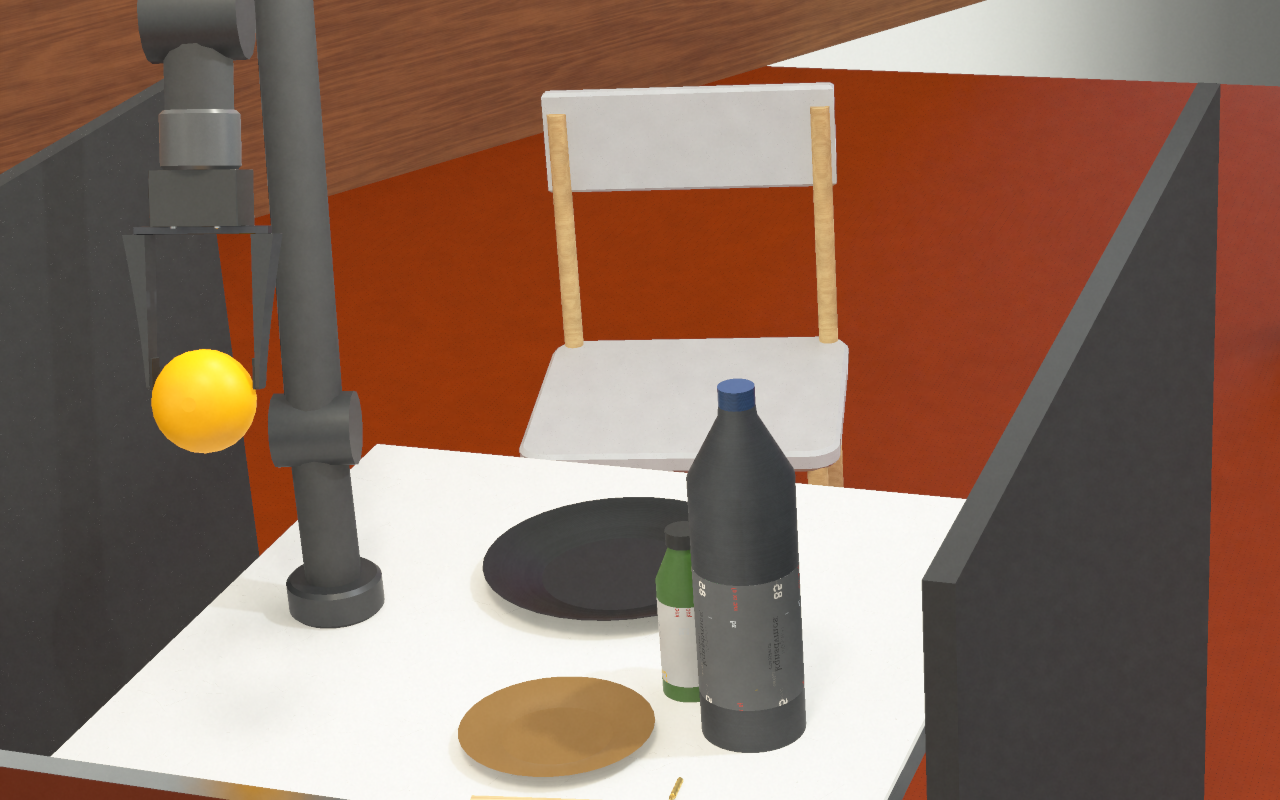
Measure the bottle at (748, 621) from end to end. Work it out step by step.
Actual span ≈ 31.8 cm
Edges: (734, 379), (757, 752)
Span in pixels = √((757 - 734)² + (752 - 379)²) = 374 px
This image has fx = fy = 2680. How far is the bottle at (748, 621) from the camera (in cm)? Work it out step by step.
Depth = focal length · actual span / span in pixels = 2680 · 31.8 / 374 = 227.9 cm
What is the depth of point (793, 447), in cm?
362.2
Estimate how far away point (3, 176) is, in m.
2.466
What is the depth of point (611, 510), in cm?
261.9
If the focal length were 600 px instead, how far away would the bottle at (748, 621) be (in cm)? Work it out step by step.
Depth = focal length · actual span / span in pixels = 600 · 31.8 / 374 = 51.0 cm
